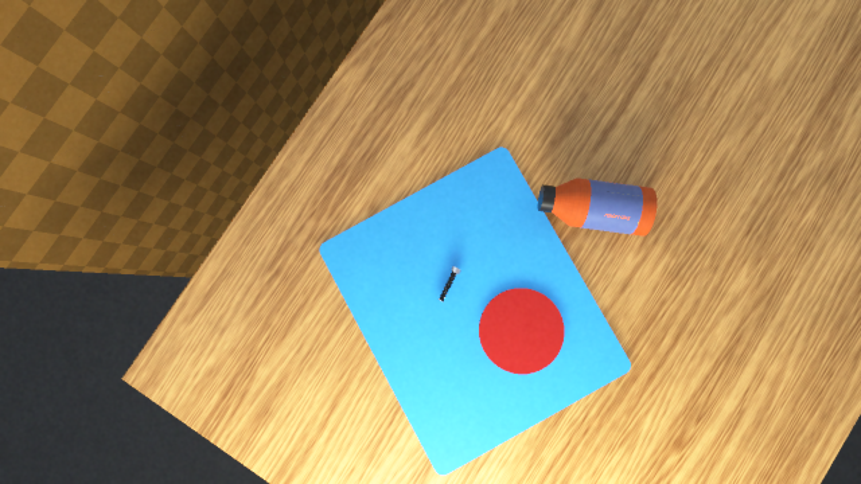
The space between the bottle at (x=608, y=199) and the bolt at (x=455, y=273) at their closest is 0.109 metres.
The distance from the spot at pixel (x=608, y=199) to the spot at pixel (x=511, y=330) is 0.178 metres.
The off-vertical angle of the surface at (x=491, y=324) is 90°.
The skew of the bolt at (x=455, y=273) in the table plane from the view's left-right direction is 64°.
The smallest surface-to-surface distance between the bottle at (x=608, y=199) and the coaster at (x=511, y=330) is 0.082 metres.
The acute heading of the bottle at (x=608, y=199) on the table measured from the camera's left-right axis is 8°.
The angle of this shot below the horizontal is 85°.
